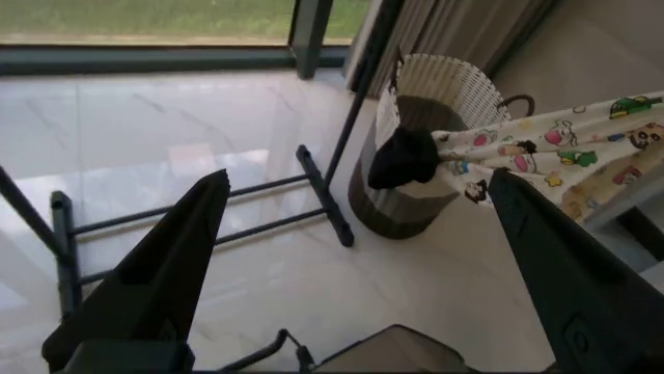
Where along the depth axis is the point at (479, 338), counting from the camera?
0.99 m.

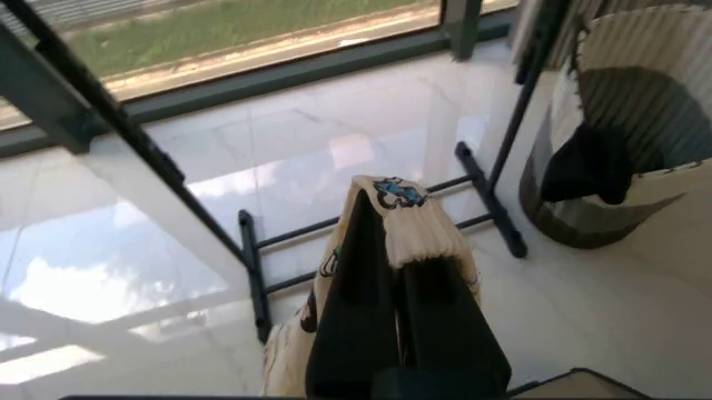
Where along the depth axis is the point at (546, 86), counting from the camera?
1.07 m.

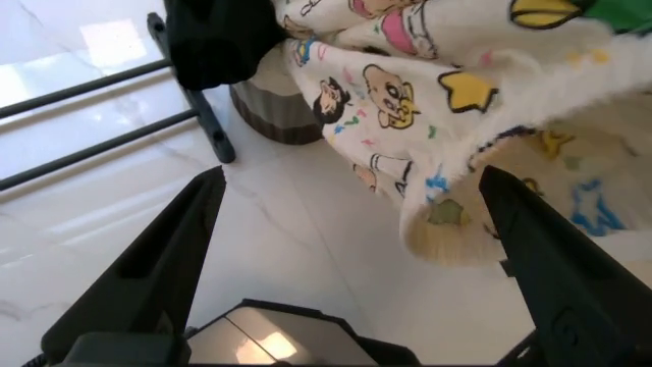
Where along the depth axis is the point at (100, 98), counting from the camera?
0.72 m.

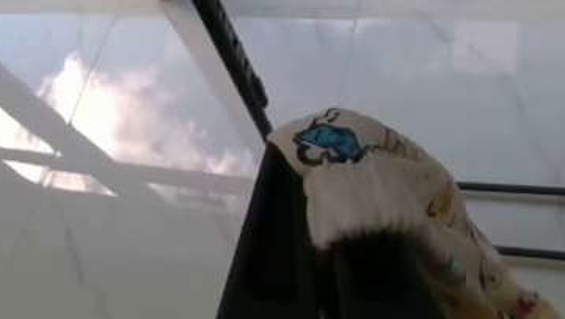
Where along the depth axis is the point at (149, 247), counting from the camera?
1.22 m.

